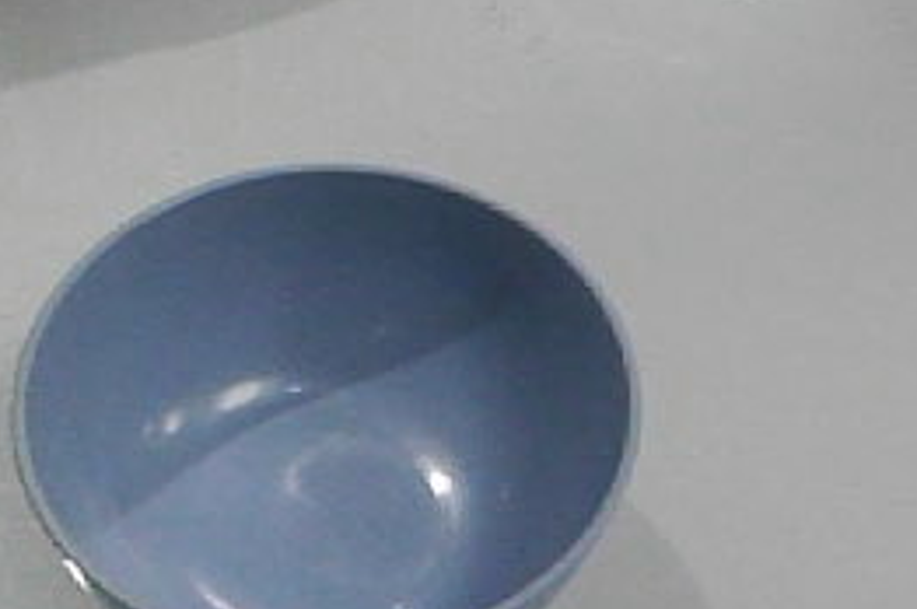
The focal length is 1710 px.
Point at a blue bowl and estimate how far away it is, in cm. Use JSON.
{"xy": [327, 418], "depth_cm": 42.3}
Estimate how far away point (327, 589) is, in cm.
39.9
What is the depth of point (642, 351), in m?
0.44
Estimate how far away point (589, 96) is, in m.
0.50
